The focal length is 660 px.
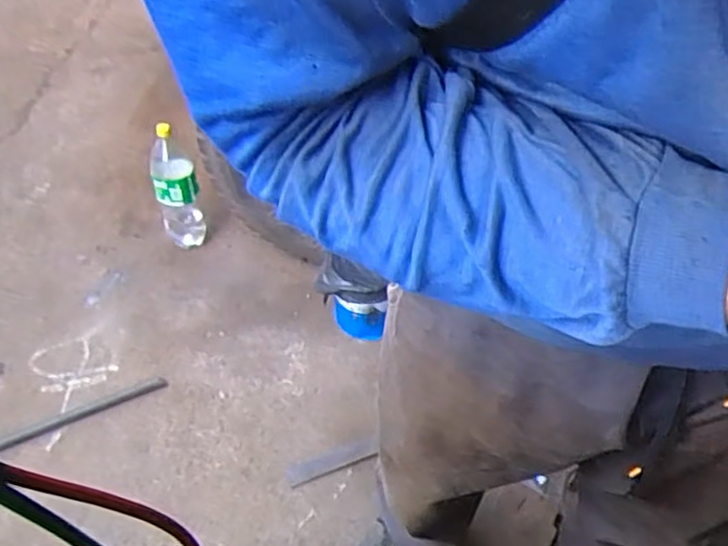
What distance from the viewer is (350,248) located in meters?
0.32

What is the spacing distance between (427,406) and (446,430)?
0.04 meters

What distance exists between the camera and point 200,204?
1754 millimetres

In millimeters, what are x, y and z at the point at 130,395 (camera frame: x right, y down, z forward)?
(-506, 266, 1433)

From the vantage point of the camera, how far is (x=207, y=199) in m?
1.77

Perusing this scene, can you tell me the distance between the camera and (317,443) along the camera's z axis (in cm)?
138.6

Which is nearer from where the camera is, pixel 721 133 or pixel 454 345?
pixel 721 133

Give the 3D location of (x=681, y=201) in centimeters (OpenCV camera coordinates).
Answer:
(11.4, -2.6, 23.9)

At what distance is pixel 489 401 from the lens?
593mm

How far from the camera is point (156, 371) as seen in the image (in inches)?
58.49

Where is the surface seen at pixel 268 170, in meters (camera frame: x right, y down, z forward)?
(-0.047, -0.050, 0.325)

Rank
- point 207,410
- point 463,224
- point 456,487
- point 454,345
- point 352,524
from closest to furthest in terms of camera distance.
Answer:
1. point 463,224
2. point 454,345
3. point 456,487
4. point 352,524
5. point 207,410

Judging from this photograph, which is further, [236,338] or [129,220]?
[129,220]

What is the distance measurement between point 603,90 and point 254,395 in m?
1.30

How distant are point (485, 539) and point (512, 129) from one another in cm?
108.3

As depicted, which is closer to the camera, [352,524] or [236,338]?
[352,524]

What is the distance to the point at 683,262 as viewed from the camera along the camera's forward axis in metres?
0.23

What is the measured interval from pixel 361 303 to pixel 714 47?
1.27m

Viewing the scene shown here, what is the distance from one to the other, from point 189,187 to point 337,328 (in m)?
0.54

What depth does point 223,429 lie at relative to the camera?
4.554 ft

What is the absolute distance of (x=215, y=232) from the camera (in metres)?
1.85

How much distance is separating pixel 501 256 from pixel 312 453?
1.16 meters

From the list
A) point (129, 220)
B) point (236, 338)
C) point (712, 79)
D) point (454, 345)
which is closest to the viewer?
point (712, 79)
